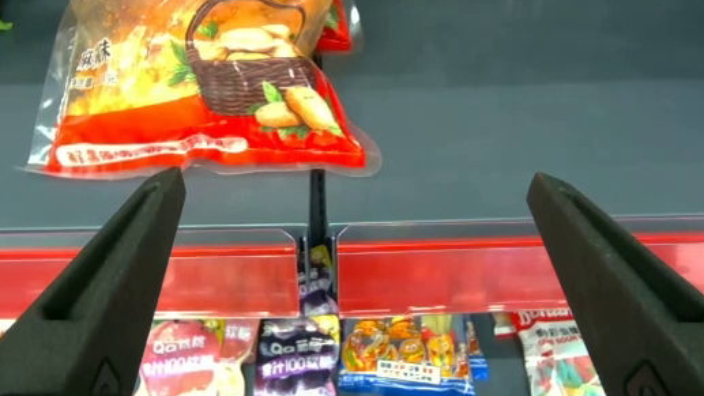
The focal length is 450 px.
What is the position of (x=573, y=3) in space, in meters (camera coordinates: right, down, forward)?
(0.222, -0.195, 0.458)

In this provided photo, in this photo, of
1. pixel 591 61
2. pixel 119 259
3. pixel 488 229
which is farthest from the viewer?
pixel 591 61

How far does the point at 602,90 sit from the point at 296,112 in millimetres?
245

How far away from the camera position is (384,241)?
0.930 ft

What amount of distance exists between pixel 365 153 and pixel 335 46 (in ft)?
0.455

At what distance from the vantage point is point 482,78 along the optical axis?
375 mm

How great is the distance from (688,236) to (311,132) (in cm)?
24.4

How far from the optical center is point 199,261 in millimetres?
278

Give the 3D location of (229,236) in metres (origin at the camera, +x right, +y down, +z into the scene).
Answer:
(-0.079, 0.024, 0.280)

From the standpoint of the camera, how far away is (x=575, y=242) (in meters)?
0.109

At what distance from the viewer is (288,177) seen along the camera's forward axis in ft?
1.016

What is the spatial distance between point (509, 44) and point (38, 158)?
402 mm

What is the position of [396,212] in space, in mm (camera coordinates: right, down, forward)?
(28, 10, 285)

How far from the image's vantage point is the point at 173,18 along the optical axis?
12.08 inches

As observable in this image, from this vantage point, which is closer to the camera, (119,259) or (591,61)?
(119,259)

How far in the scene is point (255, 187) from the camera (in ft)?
0.999

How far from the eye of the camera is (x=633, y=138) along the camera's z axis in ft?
1.060

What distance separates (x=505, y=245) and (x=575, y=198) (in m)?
0.170

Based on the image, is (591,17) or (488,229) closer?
(488,229)

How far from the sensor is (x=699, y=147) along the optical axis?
1.035 ft

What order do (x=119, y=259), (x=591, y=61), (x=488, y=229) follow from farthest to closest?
(x=591, y=61), (x=488, y=229), (x=119, y=259)

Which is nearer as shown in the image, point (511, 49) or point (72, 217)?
point (72, 217)

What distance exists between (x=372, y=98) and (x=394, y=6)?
0.157 meters
